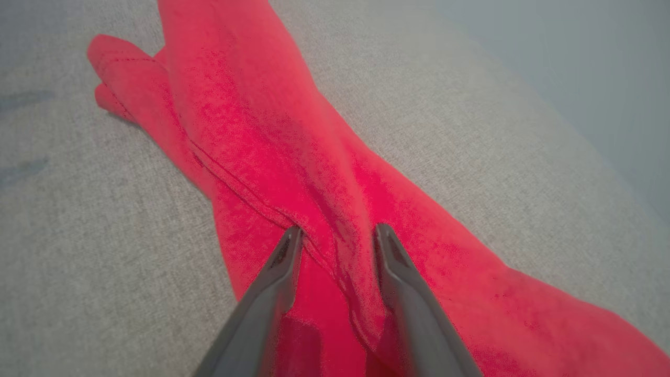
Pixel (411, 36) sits 8.7 in from the camera.
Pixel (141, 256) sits 3.9 in from the camera.
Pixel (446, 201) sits 5.3 in from the camera.
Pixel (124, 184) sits 4.4 in from the camera.
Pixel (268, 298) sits 2.7 in from the camera.
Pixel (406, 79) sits 7.3 in from the camera.
